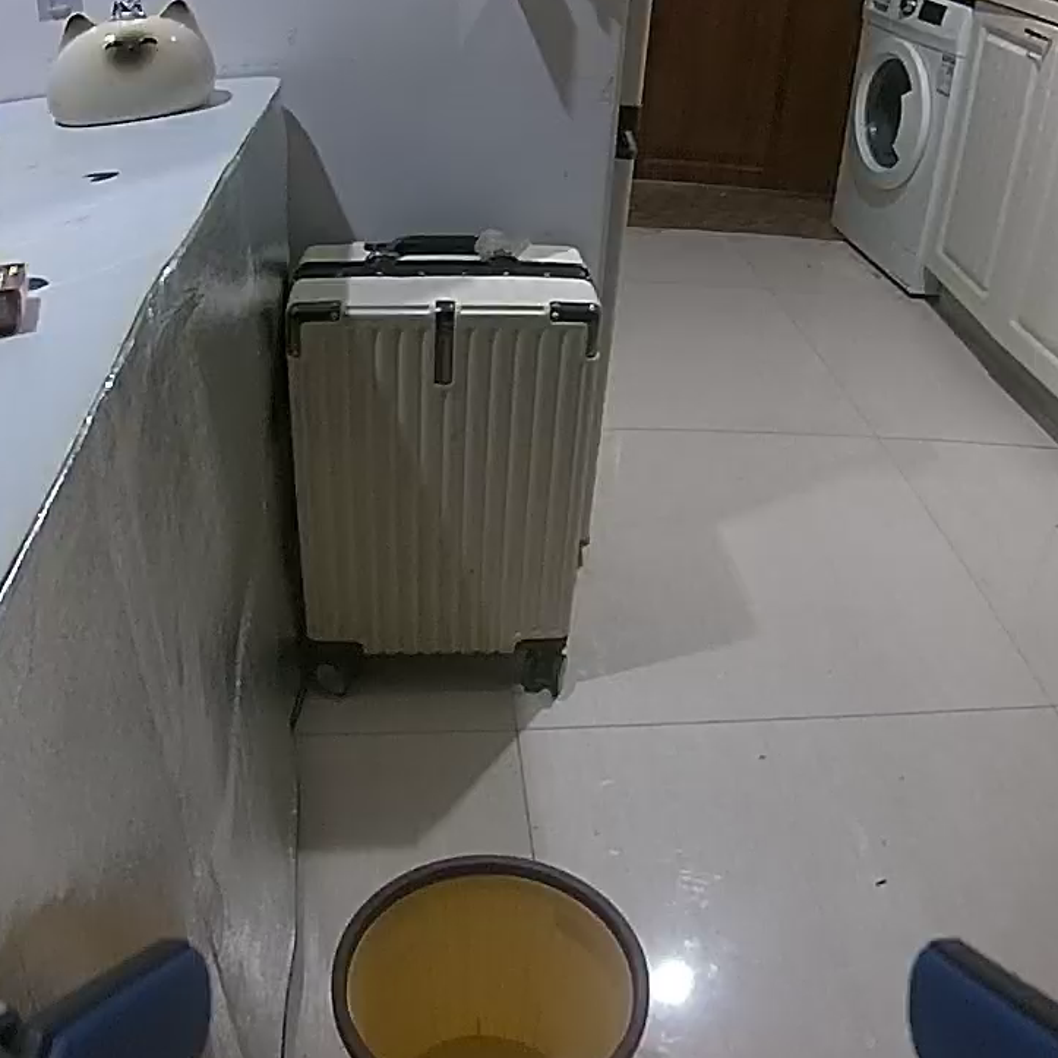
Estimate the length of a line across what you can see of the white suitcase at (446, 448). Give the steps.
True size ≈ 52.2 cm
Edge pixels: (446, 237), (446, 653)
Size in the image = 653 - 237 = 416 px
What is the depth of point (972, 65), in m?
2.216
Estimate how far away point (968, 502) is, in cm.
192.8
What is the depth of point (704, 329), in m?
2.415
